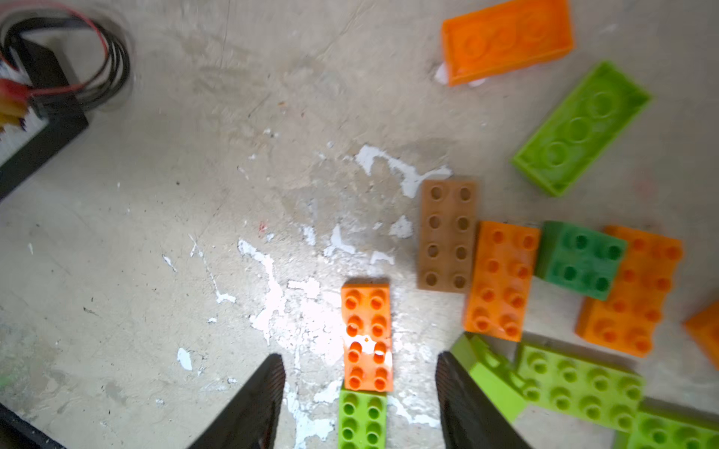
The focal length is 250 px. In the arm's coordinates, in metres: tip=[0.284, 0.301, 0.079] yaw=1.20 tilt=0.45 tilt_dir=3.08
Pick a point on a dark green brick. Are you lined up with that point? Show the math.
Dark green brick: at (582, 257)
Spot straight below the gripper: (374, 306)
Offset right in the image ≈ 0.110 m
Offset up in the image ≈ 0.033 m
Image right, in the arm's axes = (cos(yaw), sin(yaw)) = (cos(1.20), sin(1.20)) = (0.362, 0.932)
Image up, in the arm's axes = (-sin(yaw), cos(yaw)) = (-0.932, 0.362)
Move = offset right × image right + offset up × image up = 0.110 × (0.362, 0.932) + 0.033 × (-0.932, 0.362) = (0.009, 0.114) m
New position = tip + move = (0.284, 0.301) + (0.009, 0.114) = (0.293, 0.415) m
Length of the move = √(0.009² + 0.114²) = 0.114 m
Lined up (within 0.02 m)? 0.114 ≥ 0.02, so no
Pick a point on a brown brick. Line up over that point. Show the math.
Brown brick: at (446, 236)
Spot straight below the gripper: (374, 306)
Offset right in the image ≈ 0.043 m
Offset up in the image ≈ 0.041 m
Image right, in the arm's axes = (cos(yaw), sin(yaw)) = (cos(1.20), sin(1.20)) = (0.362, 0.932)
Image up, in the arm's axes = (-sin(yaw), cos(yaw)) = (-0.932, 0.362)
Move = offset right × image right + offset up × image up = 0.043 × (0.362, 0.932) + 0.041 × (-0.932, 0.362) = (-0.023, 0.055) m
New position = tip + move = (0.284, 0.301) + (-0.023, 0.055) = (0.261, 0.356) m
Length of the move = √((-0.023)² + 0.055²) = 0.060 m
Already lined up (within 0.02 m)? 0.060 ≥ 0.02, so no
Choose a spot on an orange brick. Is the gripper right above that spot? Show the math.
Orange brick: at (366, 336)
Spot straight below the gripper: (374, 306)
Offset right in the image ≈ -0.005 m
Offset up in the image ≈ -0.020 m
Image right, in the arm's axes = (cos(yaw), sin(yaw)) = (cos(1.20), sin(1.20)) = (0.362, 0.932)
Image up, in the arm's axes = (-sin(yaw), cos(yaw)) = (-0.932, 0.362)
Move = offset right × image right + offset up × image up = -0.005 × (0.362, 0.932) + (-0.020) × (-0.932, 0.362) = (0.017, -0.012) m
New position = tip + move = (0.284, 0.301) + (0.017, -0.012) = (0.301, 0.289) m
Length of the move = √(0.017² + (-0.012)²) = 0.021 m
Lined up (within 0.02 m)? 0.021 ≥ 0.02, so no
